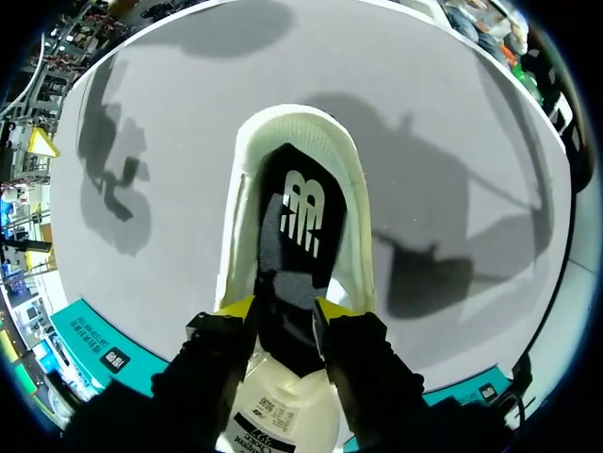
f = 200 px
farther of the surface at (445, 167) and the surface at (443, 338): the surface at (443, 338)
direct distance the surface at (334, 72)–the surface at (402, 258): 20.3 centimeters
the surface at (382, 127) depth from viewpoint: 16.2 centimeters
